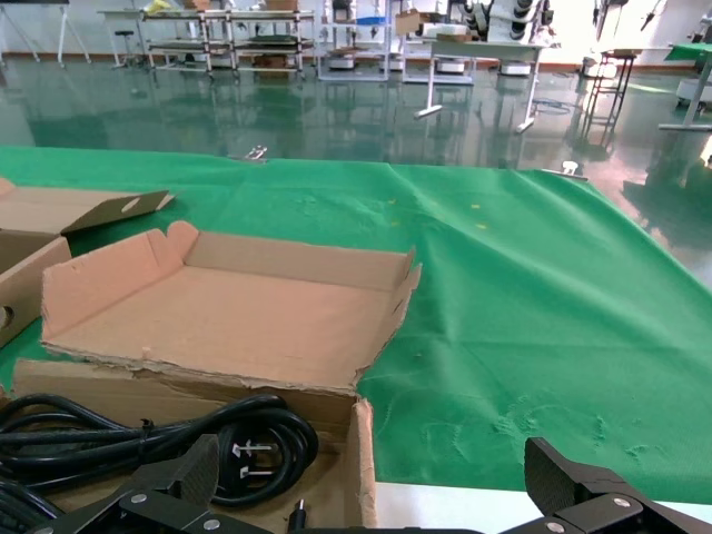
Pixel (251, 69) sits 4.5 metres from the camera.
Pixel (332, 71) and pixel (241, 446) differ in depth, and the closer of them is pixel (241, 446).
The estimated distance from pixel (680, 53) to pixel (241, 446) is 4.7 metres.
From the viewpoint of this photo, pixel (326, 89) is 4.0 metres away.
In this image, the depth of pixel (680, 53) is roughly 3.5 metres.
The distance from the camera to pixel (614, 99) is 3.7 metres.
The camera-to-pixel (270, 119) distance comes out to 3.3 metres.
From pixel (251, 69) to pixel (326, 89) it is 1.0 metres.
